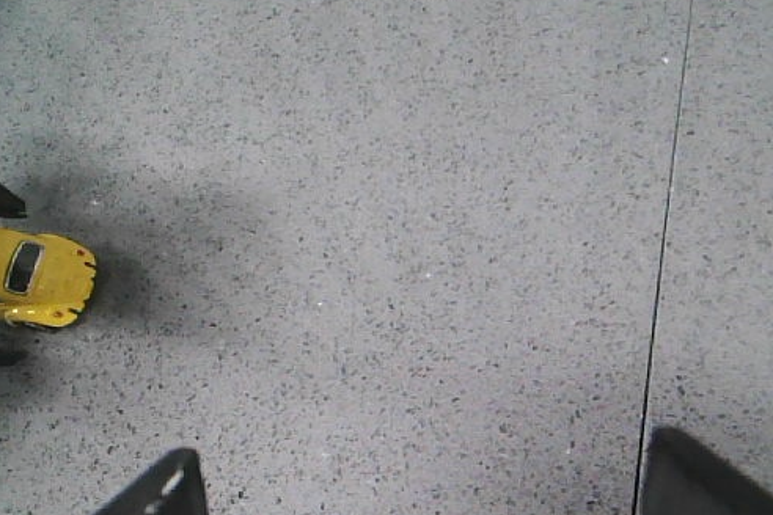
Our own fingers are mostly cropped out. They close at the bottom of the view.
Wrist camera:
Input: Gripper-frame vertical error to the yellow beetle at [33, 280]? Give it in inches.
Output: For the arm to point straight at the yellow beetle at [33, 280], its up/down shift in the gripper's frame is 2.2 inches down.
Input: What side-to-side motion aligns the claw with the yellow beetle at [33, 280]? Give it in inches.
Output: For the fingers to line up with the yellow beetle at [33, 280], the hand should shift 7.3 inches to the left.
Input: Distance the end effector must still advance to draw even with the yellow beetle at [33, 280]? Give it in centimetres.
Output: Only counting the approach direction, the yellow beetle at [33, 280] is forward of the fingertip plane by 24.5 centimetres.
